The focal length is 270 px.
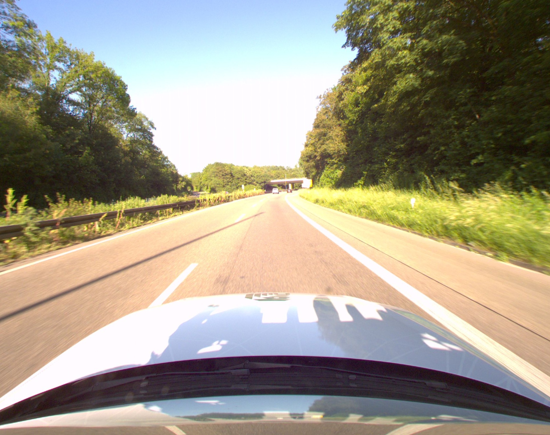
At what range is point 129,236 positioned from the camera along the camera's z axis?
9265mm

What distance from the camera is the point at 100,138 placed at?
160 feet

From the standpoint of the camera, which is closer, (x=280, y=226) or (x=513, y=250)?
(x=513, y=250)

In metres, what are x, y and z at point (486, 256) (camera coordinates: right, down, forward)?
(4.67, 0.82, 6.44)

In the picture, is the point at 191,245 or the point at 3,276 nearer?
the point at 3,276

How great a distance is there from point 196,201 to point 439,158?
1739 cm

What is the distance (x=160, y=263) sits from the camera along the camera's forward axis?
234 inches

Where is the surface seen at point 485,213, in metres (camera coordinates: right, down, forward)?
(5.29, -0.13, 7.21)

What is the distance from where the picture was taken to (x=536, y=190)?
8.75m

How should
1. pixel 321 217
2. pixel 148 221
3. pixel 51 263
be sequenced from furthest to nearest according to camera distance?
pixel 321 217 → pixel 148 221 → pixel 51 263

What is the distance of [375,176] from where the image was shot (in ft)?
77.4

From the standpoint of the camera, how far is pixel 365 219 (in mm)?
13820

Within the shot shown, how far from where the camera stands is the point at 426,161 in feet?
52.5

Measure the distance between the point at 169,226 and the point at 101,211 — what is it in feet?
8.75

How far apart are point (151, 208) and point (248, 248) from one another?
960 cm

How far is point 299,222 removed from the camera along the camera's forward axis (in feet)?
42.3

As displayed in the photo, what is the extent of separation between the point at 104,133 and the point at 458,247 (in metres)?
56.5

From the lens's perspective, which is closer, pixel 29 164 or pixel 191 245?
pixel 191 245

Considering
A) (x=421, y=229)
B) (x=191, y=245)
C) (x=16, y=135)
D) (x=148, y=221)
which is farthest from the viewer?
(x=16, y=135)

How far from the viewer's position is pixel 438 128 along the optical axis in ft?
45.5

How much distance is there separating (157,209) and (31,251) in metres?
8.72

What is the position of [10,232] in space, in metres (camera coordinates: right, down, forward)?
(-6.46, 0.35, 6.50)

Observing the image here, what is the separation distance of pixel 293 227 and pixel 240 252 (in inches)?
186
